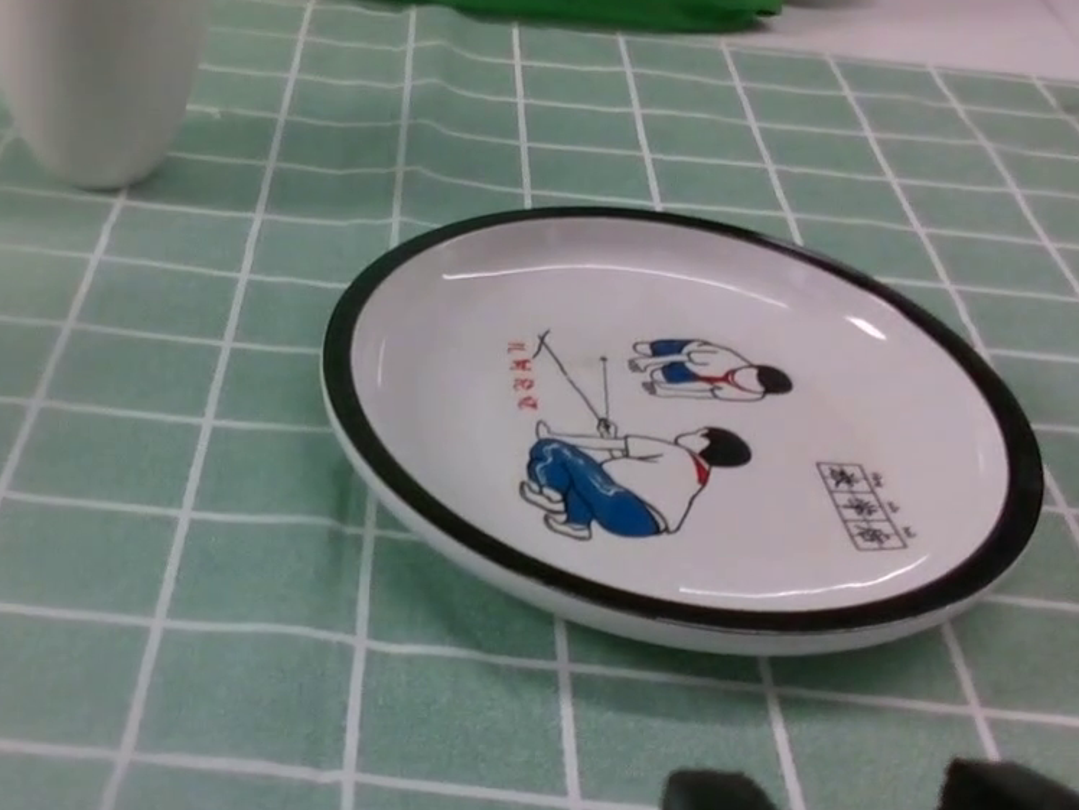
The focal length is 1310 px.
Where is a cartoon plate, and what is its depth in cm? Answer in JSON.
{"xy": [677, 415], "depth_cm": 37.6}
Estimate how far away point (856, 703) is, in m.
0.305
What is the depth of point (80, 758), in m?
0.273
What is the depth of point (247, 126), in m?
0.503
